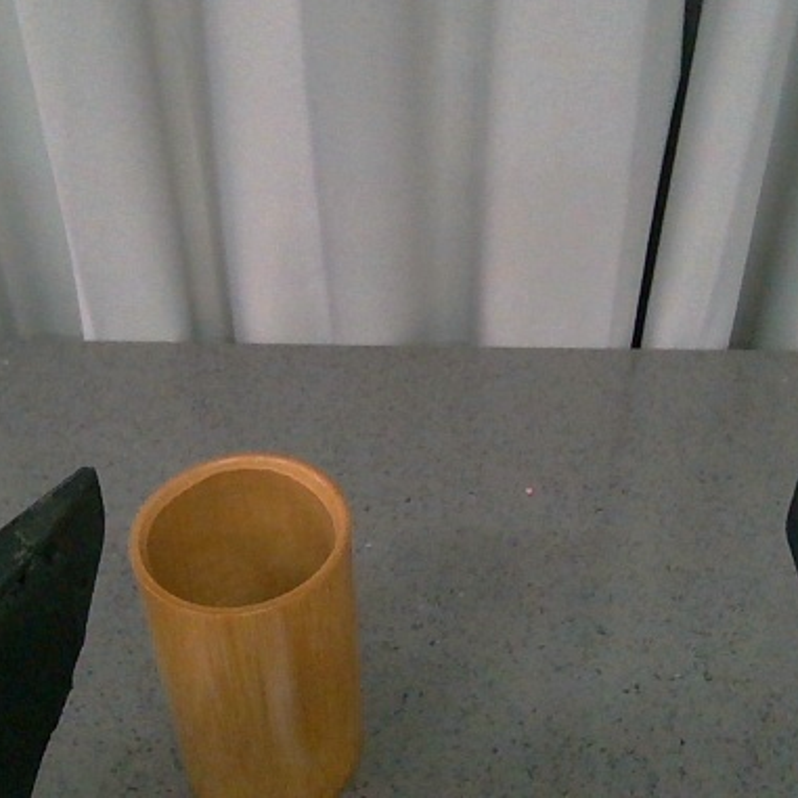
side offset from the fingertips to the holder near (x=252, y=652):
2 in left
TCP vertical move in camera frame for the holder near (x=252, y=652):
Down
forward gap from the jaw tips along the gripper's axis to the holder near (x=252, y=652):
4 in
